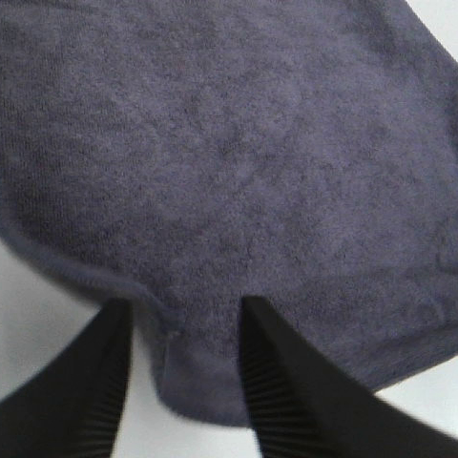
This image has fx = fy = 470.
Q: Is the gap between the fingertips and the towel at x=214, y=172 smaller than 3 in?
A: No.
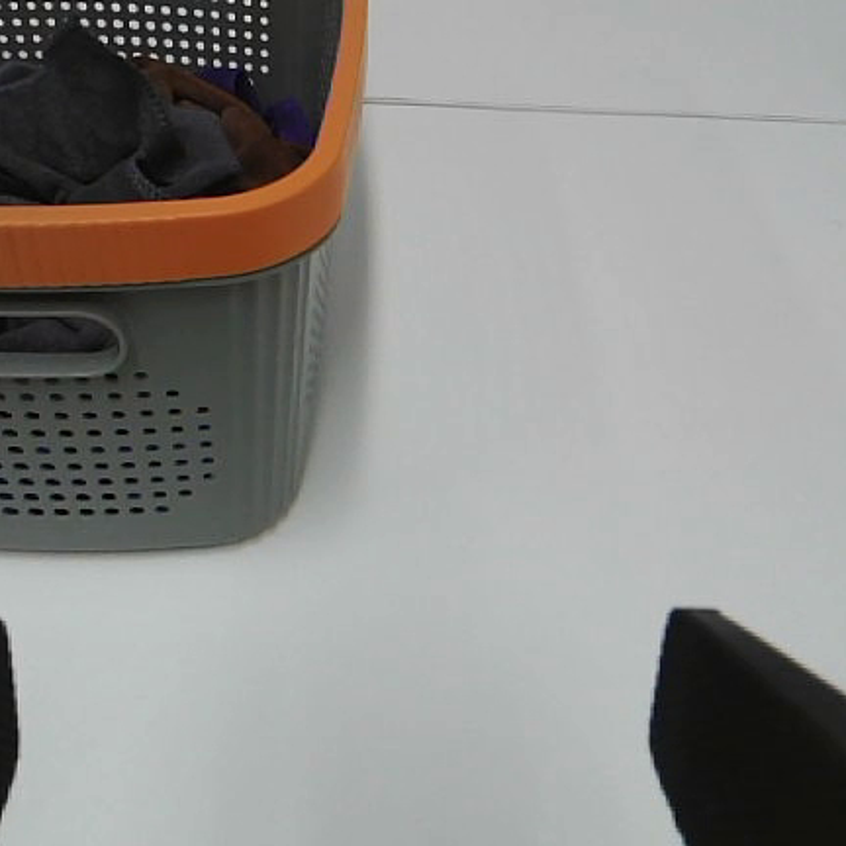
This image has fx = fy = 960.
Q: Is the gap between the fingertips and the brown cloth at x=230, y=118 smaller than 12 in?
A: No.
